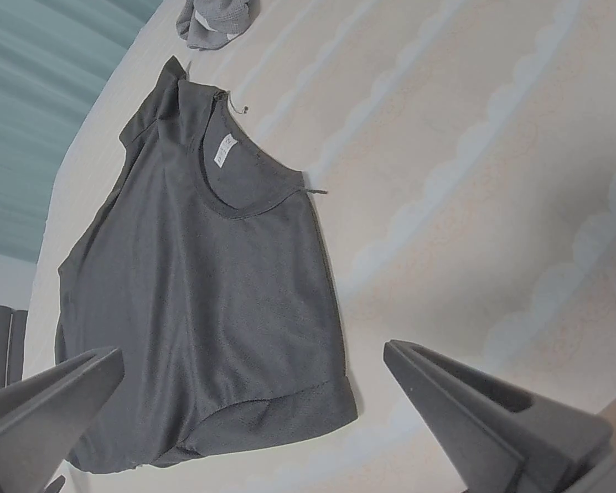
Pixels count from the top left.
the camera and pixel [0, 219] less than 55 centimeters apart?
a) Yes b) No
b) No
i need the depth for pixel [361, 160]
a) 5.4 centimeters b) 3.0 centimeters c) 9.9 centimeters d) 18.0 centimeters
d) 18.0 centimeters
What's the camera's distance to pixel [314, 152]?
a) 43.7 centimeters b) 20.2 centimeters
b) 20.2 centimeters
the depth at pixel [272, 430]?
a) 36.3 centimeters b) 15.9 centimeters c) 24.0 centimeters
b) 15.9 centimeters
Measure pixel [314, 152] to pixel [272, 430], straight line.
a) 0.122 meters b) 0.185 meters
b) 0.185 meters
